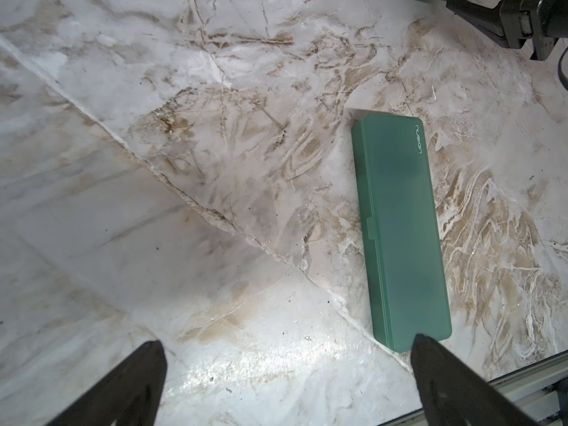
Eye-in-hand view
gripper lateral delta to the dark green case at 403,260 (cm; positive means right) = 9.9
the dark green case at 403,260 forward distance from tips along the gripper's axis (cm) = 11.6
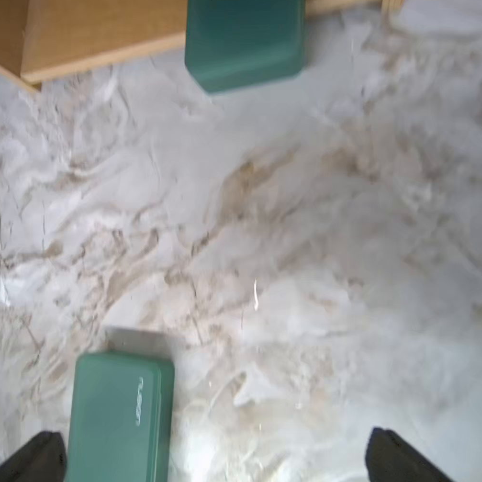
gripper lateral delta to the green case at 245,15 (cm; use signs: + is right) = 1.4
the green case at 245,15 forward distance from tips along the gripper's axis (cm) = 16.8
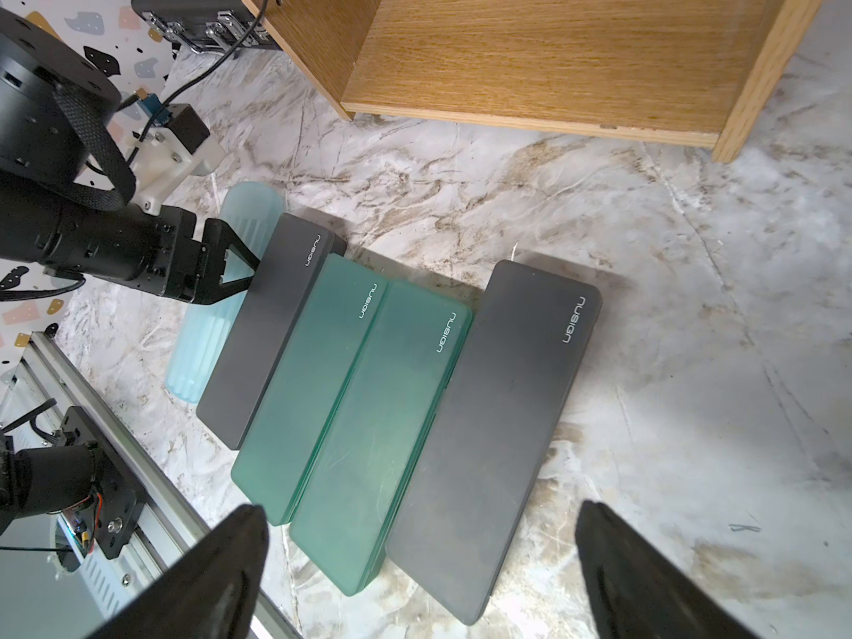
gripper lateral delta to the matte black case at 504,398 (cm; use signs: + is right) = 4.7
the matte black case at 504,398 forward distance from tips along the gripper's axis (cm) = 11.2
